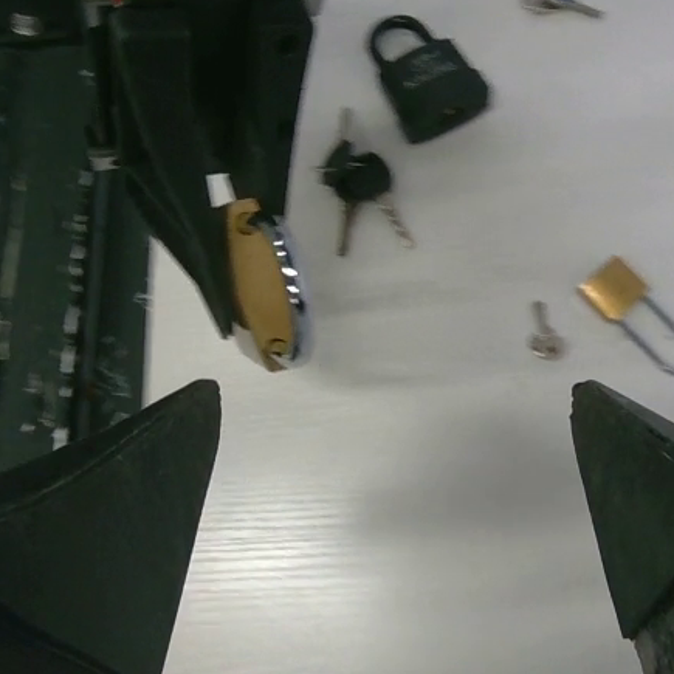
Q: How far in front of the tool tip does the black padlock at pixel 436,93 sit along the gripper's axis, ignoring sideways offset? Give it in cm. Answer in JSON.
A: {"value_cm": 24.1}
Q: Give me the side offset to the small silver key at pixel 546,344, measured from the fingertips. Give it in cm. Answer in JSON. Use signs: + is right.
A: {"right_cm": 8.0}
Q: my fingertips and the brass padlock at pixel 615,290, less than 9cm apart? Answer in JSON.
A: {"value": false}
Q: The black padlock at pixel 436,93, left or right of the fingertips, and how much? Give it in cm. Answer in JSON. Positive means right.
A: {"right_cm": 2.1}
